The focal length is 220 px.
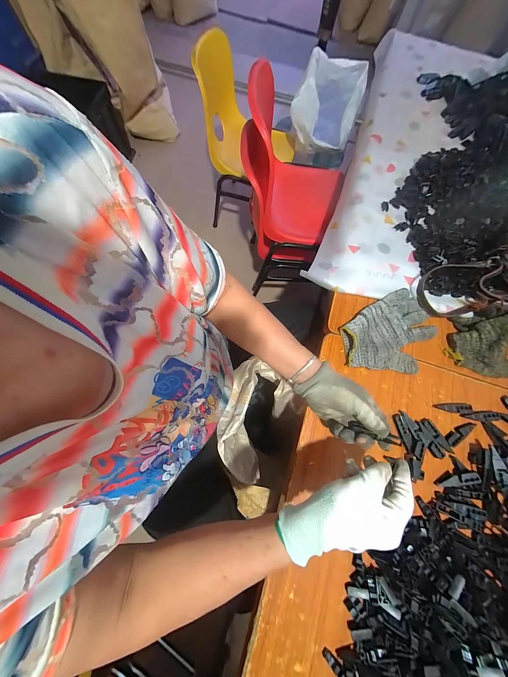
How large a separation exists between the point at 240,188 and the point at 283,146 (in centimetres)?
32.4

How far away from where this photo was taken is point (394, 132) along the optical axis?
1.970 feet

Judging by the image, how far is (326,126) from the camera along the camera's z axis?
3.422 ft

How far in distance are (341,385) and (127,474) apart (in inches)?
10.94

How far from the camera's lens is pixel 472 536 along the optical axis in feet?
1.159

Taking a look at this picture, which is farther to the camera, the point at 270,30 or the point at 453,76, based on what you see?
the point at 270,30

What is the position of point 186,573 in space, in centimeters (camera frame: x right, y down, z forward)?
(-7.3, 25.1, 23.3)

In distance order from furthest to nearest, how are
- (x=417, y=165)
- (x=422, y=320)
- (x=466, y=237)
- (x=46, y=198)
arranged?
(x=417, y=165) → (x=466, y=237) → (x=422, y=320) → (x=46, y=198)

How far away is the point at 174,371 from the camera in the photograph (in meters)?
0.242

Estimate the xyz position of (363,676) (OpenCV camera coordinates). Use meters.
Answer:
(0.145, 0.449, 0.288)

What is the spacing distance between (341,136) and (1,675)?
129.2 cm

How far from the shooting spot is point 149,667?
49.8 centimetres

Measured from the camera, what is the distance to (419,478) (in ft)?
1.198

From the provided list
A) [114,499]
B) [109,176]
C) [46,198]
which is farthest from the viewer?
[114,499]

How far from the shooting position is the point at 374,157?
582 millimetres

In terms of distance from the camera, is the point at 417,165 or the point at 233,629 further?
the point at 233,629

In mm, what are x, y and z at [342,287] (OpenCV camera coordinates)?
(187, -108, 460)

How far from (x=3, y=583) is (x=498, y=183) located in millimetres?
1005

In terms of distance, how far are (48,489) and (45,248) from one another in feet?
0.543

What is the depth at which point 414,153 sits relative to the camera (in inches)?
23.03

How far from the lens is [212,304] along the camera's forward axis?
1.064ft

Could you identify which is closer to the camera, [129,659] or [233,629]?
[129,659]

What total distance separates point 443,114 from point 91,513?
1144 millimetres
